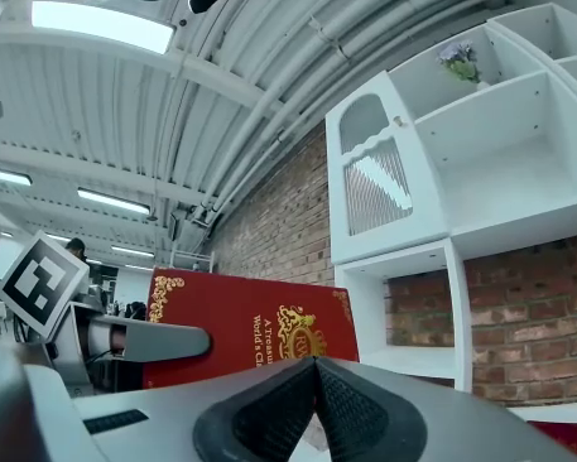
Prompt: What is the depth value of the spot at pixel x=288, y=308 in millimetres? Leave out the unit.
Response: 216

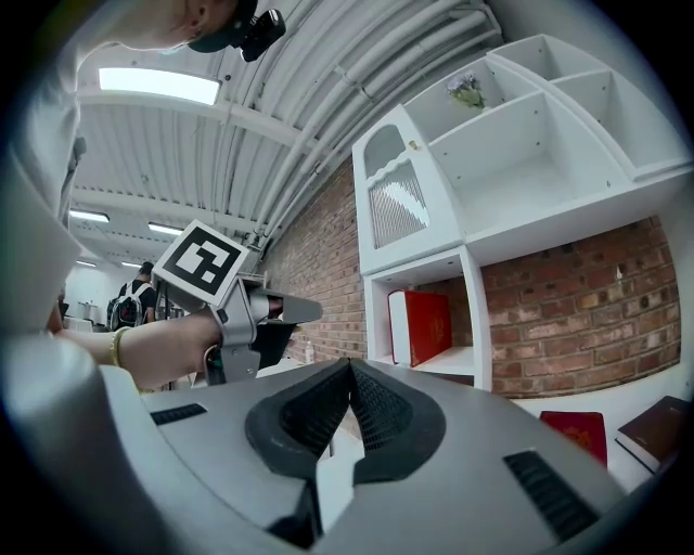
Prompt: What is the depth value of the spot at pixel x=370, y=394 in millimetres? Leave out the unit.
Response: 81

